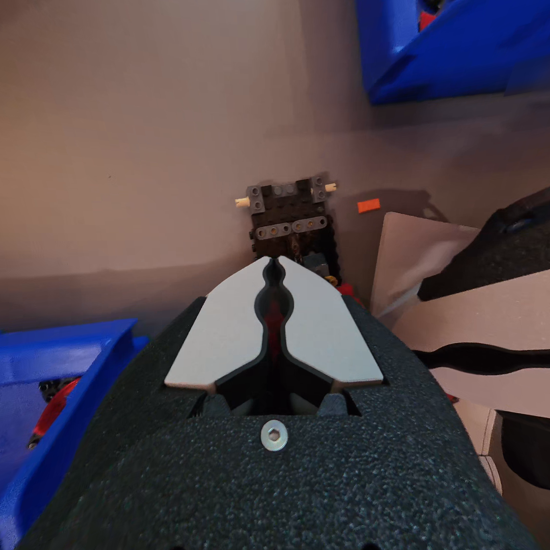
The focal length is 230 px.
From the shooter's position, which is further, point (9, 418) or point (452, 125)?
point (452, 125)

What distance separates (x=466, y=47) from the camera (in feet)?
0.353

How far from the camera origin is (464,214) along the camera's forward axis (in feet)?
0.570

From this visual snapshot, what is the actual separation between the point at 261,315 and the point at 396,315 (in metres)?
0.061

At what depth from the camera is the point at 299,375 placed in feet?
0.229

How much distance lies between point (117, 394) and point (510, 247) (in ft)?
0.389

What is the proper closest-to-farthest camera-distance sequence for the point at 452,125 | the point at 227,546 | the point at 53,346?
the point at 227,546 → the point at 53,346 → the point at 452,125

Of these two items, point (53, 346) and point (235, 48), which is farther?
point (235, 48)

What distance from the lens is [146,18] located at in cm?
13.5

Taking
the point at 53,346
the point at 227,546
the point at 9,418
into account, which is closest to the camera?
the point at 227,546

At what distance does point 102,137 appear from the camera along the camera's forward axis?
0.138m

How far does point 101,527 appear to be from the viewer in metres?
0.039

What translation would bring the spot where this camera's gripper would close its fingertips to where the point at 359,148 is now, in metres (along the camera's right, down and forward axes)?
(0.059, -0.078, 0.015)

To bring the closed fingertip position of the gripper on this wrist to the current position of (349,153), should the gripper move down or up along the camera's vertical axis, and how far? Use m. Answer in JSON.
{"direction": "up", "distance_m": 0.074}

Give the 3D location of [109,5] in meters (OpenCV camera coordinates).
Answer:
(-0.095, -0.154, 0.132)

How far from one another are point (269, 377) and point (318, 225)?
0.107m

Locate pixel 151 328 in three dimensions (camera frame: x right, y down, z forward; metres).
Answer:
(-0.082, 0.035, 0.152)

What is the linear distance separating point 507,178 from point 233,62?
0.697ft

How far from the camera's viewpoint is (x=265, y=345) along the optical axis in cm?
7.5

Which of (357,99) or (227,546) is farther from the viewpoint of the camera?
(357,99)

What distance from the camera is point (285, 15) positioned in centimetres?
14.5

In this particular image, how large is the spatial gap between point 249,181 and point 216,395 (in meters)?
0.130

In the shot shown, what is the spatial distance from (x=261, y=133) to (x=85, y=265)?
0.455 ft

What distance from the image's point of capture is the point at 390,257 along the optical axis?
16.8 centimetres

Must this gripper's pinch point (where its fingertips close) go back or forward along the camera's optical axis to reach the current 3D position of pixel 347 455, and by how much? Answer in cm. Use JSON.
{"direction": "back", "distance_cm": 9.7}

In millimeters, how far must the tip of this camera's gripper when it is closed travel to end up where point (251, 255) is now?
21

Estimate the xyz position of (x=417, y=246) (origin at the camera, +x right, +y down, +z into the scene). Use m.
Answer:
(0.105, -0.021, 0.170)
